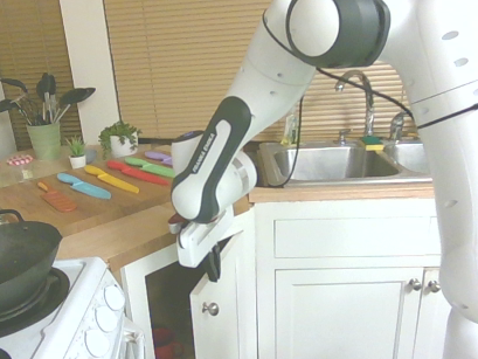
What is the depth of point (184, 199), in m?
0.812
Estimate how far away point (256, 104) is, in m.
0.697
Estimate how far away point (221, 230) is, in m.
1.044
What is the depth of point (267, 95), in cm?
69.0
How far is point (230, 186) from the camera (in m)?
0.836
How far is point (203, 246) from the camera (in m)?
0.985
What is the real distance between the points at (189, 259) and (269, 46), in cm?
45.5
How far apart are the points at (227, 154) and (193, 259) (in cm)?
29.3
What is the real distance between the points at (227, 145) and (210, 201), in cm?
11.3
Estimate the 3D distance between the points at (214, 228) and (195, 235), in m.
0.072
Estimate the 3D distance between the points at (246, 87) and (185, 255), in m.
0.383
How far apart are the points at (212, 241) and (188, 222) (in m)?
0.088
